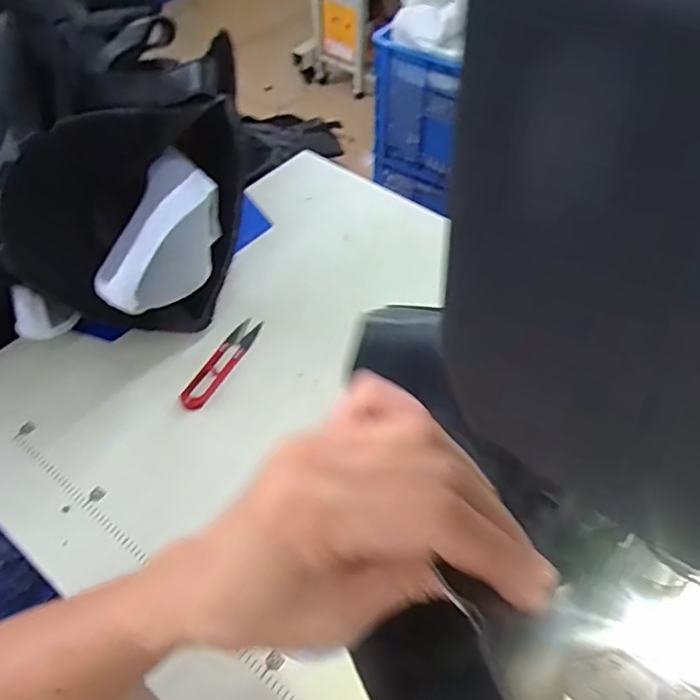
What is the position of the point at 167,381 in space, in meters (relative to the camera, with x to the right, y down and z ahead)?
(-0.169, 0.031, 0.531)

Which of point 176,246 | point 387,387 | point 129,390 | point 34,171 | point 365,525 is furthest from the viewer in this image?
point 129,390

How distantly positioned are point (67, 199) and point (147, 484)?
0.24 meters

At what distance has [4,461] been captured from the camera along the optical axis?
0.48 meters

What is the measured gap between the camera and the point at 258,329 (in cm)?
58.7

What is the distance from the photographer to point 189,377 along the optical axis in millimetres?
533

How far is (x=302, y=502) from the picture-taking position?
0.17 metres

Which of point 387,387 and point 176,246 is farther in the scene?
point 176,246

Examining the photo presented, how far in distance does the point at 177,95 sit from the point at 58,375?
0.27 meters

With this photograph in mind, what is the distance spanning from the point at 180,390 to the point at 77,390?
0.10m

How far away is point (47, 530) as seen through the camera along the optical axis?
0.44m

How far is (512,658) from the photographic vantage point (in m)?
0.20

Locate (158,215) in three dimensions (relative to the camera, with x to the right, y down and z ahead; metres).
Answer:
(-0.152, -0.105, 0.466)

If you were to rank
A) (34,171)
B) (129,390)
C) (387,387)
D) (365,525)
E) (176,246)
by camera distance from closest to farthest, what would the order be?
(365,525)
(387,387)
(34,171)
(176,246)
(129,390)

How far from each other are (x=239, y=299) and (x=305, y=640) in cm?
43.8

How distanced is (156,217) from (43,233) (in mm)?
91

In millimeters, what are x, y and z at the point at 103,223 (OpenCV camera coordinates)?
(-212, -107, 502)

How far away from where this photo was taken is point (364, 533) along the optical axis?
16.9 centimetres

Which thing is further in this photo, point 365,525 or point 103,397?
point 103,397

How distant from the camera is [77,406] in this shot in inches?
20.70

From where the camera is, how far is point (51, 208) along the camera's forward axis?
459mm

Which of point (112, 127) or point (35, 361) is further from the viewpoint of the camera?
point (35, 361)

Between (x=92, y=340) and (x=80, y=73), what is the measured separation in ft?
0.75
